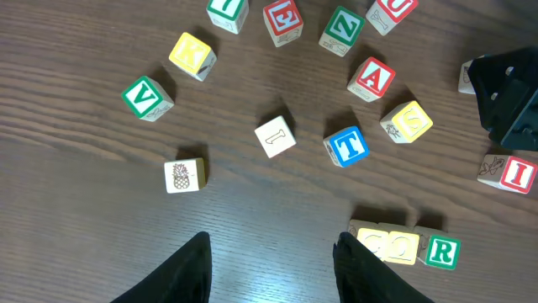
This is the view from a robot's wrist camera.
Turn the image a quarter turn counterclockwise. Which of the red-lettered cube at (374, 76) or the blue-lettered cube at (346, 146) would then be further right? The blue-lettered cube
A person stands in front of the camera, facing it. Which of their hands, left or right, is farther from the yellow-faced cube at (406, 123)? Right
